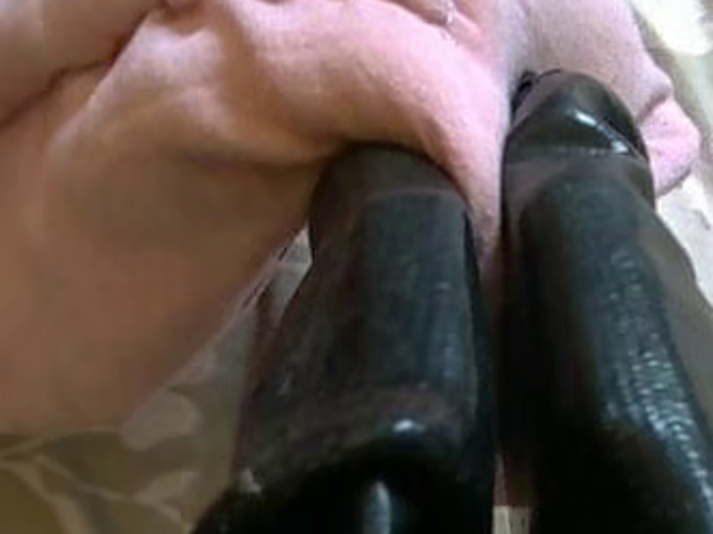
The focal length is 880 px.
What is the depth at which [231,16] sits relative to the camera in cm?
8.6

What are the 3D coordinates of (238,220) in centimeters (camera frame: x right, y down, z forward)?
(-1.3, -0.5, 9.5)

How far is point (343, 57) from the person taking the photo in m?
0.077

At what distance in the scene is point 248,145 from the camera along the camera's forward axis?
0.084 meters

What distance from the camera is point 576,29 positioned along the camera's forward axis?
98 millimetres

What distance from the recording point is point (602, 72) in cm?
10.1

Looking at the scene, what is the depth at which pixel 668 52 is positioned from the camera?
32.3 centimetres

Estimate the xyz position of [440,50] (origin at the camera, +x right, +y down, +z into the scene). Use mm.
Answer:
(8, -20, 78)

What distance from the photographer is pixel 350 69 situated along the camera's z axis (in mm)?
76

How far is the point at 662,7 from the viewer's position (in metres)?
0.329

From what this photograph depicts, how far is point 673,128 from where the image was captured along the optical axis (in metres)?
0.127
